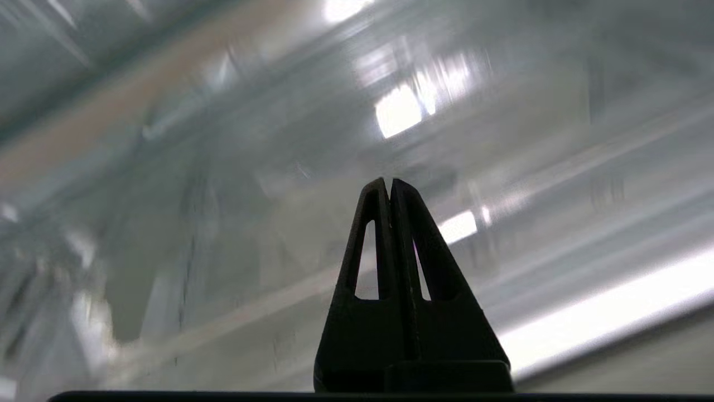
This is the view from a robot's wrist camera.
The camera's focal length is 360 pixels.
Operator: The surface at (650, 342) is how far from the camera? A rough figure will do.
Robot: 19 centimeters
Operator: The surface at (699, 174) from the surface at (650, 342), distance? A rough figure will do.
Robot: 9 centimeters
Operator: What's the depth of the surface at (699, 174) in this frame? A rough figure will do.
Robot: 18 centimeters
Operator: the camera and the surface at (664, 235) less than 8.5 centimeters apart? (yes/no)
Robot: No
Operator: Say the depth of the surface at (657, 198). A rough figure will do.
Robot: 18 centimeters
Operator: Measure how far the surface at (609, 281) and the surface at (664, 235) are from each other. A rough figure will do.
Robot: 3 centimeters
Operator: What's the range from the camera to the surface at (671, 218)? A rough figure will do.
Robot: 18 centimeters
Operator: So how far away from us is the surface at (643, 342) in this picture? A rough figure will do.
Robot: 19 centimeters
